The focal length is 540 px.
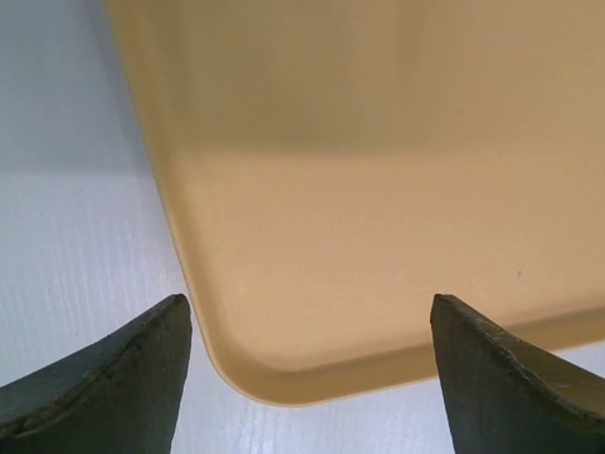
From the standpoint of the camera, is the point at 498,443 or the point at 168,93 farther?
the point at 168,93

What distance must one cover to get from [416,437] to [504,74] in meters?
0.162

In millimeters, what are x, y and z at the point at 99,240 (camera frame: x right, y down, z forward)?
(-73, 5, 195)

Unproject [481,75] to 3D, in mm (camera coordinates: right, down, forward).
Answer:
(62, -52, 184)

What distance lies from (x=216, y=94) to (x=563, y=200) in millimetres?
136

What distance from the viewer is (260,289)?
20.8 cm

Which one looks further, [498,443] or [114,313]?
[114,313]

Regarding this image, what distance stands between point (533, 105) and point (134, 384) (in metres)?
0.162

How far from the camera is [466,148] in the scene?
0.634 ft

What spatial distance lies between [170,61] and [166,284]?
0.081 m

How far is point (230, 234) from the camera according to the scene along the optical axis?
7.81 inches

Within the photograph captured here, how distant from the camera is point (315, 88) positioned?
181mm

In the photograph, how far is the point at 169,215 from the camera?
7.44 inches

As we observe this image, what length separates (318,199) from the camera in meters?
0.196

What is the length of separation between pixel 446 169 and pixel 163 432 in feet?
0.433

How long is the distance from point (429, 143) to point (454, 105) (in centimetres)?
1.5

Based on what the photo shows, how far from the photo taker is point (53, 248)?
0.195 meters

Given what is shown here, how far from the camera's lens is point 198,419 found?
9.00 inches

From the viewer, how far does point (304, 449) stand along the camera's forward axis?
0.788 feet

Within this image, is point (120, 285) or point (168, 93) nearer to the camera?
point (168, 93)

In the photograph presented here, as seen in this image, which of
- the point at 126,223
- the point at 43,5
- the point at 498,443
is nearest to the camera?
the point at 498,443

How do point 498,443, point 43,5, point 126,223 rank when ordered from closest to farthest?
point 498,443 < point 43,5 < point 126,223

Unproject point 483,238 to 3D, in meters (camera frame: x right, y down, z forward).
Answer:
(0.071, 0.004, 0.208)
